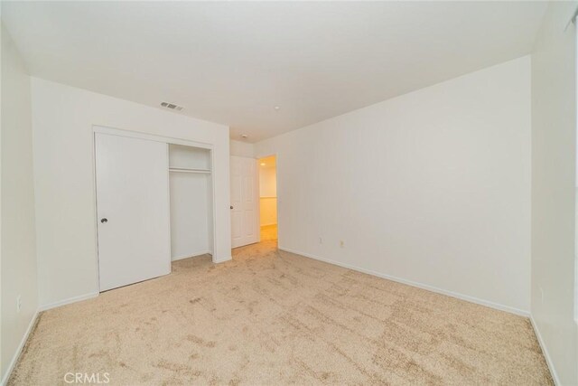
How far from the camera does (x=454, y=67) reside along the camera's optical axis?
2178 mm

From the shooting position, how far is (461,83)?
2.34 meters

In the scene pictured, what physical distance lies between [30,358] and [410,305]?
3.38m

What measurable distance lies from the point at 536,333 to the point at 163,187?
451cm

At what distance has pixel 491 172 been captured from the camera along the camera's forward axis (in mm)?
2189

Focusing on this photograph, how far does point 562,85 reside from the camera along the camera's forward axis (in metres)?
1.37

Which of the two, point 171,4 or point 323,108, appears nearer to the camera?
point 171,4

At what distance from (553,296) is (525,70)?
6.60 ft

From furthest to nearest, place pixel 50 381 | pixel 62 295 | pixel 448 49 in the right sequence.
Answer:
pixel 62 295, pixel 448 49, pixel 50 381

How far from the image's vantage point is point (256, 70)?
2.17 meters

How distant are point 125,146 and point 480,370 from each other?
4.29 m

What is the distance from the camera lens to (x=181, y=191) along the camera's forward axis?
13.5 ft

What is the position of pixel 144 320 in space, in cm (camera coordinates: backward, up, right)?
(-206, -126, -143)

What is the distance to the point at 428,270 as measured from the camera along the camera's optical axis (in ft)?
8.55

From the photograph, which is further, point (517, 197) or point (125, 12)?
point (517, 197)

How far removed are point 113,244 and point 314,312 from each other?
274 centimetres

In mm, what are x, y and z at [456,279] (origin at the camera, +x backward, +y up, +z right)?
(-2406, -1004, 1940)

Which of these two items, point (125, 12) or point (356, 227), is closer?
point (125, 12)

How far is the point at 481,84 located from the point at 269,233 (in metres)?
5.29

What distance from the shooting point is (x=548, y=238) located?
5.16ft

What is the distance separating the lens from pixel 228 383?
1372 millimetres

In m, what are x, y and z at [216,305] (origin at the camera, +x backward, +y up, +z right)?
(-2.33, -1.26, -0.82)

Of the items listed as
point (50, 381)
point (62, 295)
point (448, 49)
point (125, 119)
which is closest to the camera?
point (50, 381)
